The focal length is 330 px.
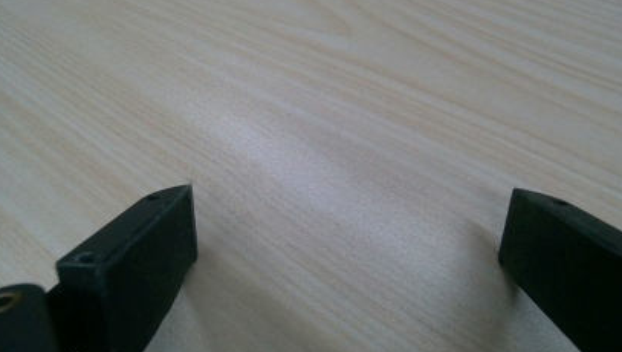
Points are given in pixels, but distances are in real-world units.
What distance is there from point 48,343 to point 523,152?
13.3 centimetres

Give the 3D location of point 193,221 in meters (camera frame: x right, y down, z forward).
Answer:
(-0.029, 0.011, 0.082)

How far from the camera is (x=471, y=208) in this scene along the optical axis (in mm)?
105

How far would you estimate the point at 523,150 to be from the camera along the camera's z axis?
0.115 metres

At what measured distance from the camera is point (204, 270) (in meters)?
0.097

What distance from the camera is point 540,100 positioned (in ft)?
0.410

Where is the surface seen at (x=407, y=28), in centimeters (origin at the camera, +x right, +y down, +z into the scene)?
(4.2, -6.4, 14.3)

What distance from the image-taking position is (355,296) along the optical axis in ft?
0.307

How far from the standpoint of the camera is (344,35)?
0.142 m

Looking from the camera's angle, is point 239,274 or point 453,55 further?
point 453,55

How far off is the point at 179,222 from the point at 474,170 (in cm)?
9.3

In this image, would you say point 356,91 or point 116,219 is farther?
point 356,91

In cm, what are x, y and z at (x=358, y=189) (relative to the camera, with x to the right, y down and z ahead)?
(1.5, 0.4, 10.9)

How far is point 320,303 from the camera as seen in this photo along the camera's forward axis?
0.304 feet

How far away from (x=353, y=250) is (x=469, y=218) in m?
0.038

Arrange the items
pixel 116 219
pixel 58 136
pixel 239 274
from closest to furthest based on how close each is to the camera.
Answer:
pixel 116 219
pixel 239 274
pixel 58 136

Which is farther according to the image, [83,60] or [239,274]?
[83,60]

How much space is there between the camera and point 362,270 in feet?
0.318

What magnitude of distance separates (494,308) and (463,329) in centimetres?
1.1

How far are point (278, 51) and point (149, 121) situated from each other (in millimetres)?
58

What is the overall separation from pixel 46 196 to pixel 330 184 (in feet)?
0.305

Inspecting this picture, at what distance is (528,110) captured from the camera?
4.82 inches

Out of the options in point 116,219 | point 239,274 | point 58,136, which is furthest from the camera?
point 58,136
